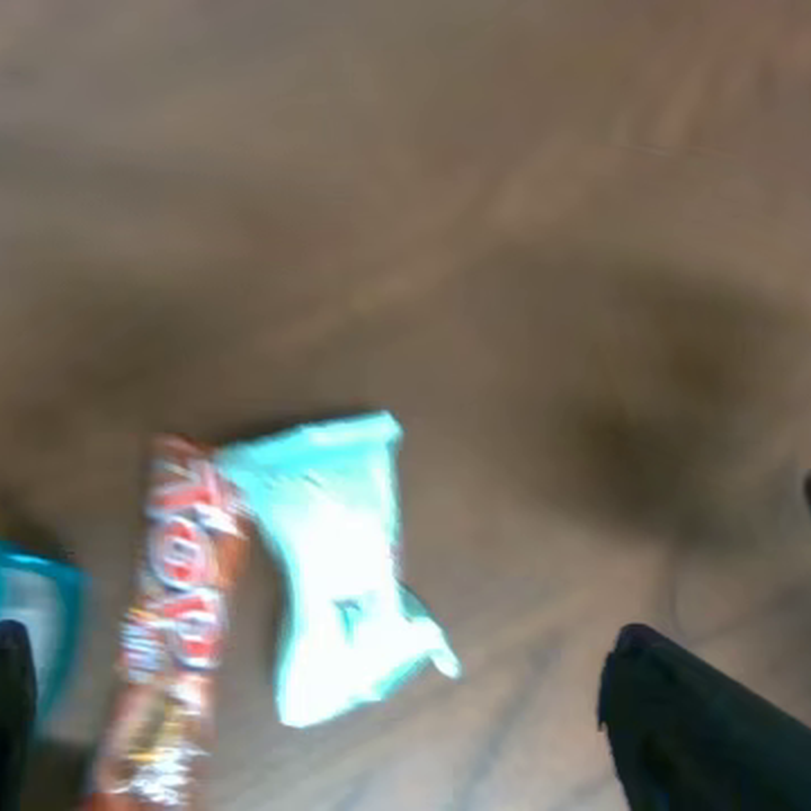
Suppose this picture is shown in a mirrored, selfie-style preview. Does the red bar wrapper @ (170, 643) appear on the left or right side of the mint-green packet @ (332, 564)?
right
If I widen the canvas only on the side opposite where the red bar wrapper @ (170, 643) lies relative to the gripper, do I extend the left or right edge?
right
